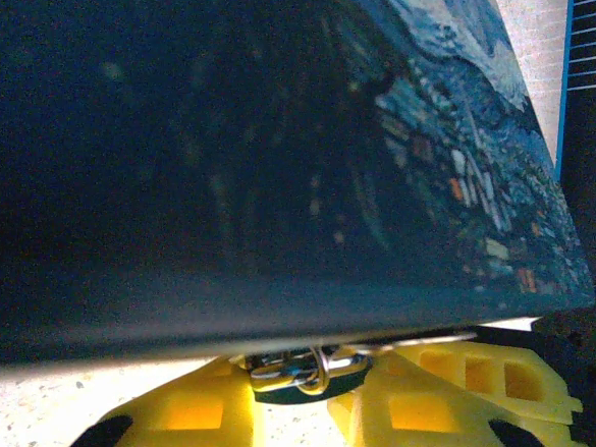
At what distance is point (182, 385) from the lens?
0.235 ft

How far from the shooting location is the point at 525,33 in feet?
1.262

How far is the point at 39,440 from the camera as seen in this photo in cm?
11.8

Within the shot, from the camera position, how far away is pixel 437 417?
64 millimetres

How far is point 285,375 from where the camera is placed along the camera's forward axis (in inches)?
3.03

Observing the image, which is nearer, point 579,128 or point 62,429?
point 62,429

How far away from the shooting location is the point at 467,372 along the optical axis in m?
0.120

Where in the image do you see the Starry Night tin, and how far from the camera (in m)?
(282, 137), 0.049 m

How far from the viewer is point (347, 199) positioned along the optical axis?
0.051 metres

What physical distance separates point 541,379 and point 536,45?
0.422 metres

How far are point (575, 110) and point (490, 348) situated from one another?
574 mm

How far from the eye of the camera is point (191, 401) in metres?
0.068

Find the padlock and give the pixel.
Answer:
(308,374)

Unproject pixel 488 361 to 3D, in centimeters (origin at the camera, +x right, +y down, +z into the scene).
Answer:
(5.7, 4.2, 11.7)

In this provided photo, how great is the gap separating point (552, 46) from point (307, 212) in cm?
54.3

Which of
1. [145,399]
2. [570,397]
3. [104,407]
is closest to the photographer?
[145,399]

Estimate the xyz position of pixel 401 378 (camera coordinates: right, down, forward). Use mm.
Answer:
(20, 29, 75)

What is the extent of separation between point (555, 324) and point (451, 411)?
112 millimetres

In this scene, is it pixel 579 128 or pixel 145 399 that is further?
pixel 579 128
